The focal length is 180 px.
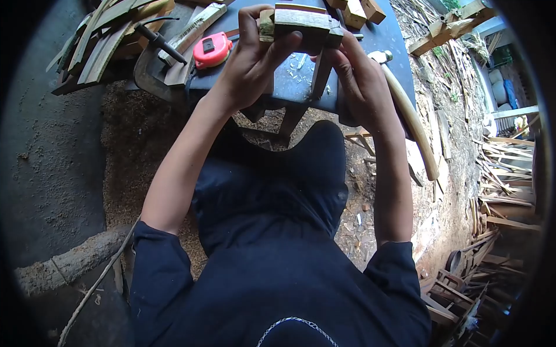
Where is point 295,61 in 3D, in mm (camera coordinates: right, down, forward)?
(32, -202, 277)

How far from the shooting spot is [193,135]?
0.21 metres

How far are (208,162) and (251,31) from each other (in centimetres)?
33.5

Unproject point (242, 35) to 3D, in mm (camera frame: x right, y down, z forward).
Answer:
(-37, -145, 146)

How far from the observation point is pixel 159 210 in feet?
0.68

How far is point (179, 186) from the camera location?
21.8 centimetres

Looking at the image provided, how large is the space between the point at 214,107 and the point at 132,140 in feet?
3.22

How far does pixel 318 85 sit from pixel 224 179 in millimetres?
293

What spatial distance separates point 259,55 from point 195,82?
6.59 inches

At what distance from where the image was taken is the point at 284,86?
0.900ft

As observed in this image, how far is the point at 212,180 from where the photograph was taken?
1.333 ft

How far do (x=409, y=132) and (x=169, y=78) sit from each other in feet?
1.54

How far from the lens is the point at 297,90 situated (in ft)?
0.91

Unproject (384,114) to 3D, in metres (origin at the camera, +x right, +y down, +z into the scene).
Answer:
(0.129, -0.071, 0.181)

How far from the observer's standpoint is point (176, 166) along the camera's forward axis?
208 millimetres

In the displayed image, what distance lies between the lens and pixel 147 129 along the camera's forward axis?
81.5cm

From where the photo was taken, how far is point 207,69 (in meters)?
0.27

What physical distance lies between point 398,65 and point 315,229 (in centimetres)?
45.7
